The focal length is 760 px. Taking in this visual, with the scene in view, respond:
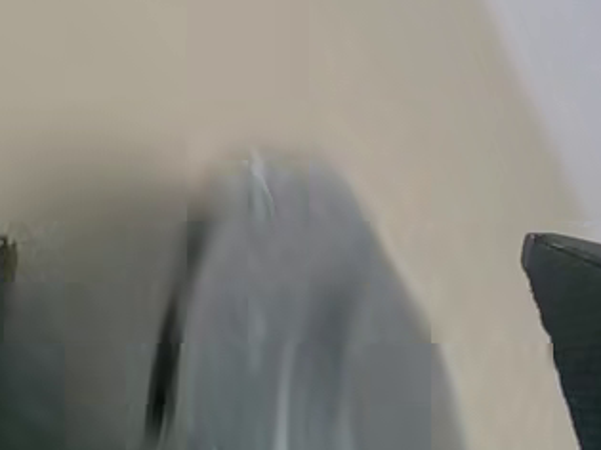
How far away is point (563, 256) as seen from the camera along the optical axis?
100mm

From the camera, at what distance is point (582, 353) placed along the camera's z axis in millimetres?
93

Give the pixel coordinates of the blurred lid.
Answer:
(311, 384)

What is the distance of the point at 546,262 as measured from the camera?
0.104m

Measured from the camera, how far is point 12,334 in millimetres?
92

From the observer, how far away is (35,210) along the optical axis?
0.330ft
